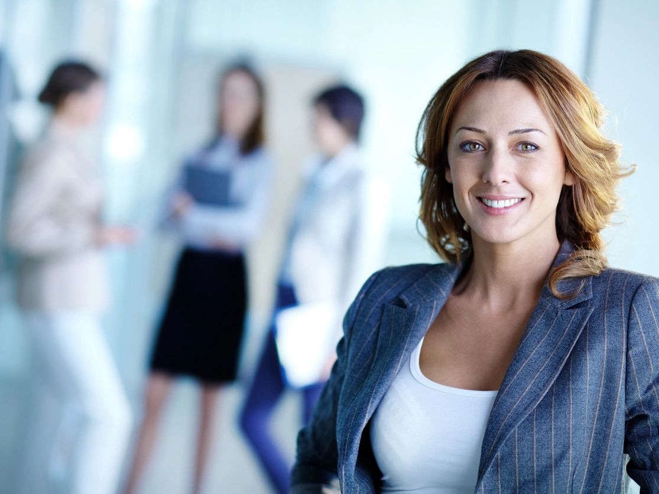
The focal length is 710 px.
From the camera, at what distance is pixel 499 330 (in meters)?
1.39

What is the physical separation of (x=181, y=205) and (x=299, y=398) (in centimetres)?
111

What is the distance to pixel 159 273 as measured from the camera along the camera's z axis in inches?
187

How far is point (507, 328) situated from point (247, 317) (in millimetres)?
2171

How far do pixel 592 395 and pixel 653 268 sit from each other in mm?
725

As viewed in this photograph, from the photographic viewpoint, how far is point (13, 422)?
3545mm

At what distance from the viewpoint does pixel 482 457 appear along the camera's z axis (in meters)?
1.20

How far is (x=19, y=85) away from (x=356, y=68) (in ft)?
6.39

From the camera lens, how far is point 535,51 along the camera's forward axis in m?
1.38

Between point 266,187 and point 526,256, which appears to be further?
point 266,187

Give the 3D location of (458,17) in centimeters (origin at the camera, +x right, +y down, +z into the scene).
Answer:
(74, -131, 408)

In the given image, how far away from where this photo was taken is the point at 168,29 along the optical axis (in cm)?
449

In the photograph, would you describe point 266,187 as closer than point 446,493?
No

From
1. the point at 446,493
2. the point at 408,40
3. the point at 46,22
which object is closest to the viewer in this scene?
the point at 446,493

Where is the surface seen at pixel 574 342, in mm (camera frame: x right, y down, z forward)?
(413, 161, 1202)

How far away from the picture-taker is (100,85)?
321 cm

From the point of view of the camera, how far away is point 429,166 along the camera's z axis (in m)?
1.58

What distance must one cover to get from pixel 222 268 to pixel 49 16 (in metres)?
1.50

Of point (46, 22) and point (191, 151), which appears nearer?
point (46, 22)

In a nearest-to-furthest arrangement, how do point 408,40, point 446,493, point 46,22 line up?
1. point 446,493
2. point 46,22
3. point 408,40

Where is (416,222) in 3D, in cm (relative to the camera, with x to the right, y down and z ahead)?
(21, -6, 169)

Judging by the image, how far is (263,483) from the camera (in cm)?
369

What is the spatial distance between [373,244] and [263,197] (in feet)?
2.32
